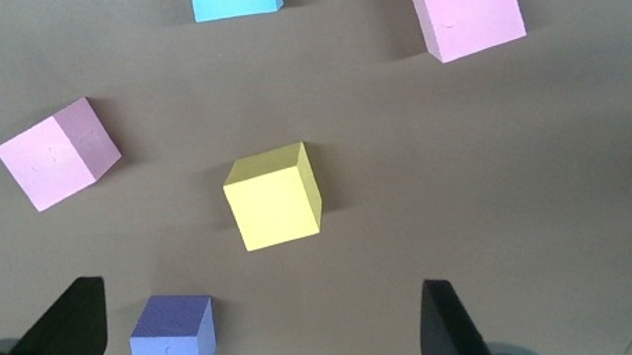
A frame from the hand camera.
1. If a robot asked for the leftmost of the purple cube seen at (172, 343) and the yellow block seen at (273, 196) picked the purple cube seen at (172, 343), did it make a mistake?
no
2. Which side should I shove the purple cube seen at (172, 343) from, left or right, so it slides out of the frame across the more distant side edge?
left
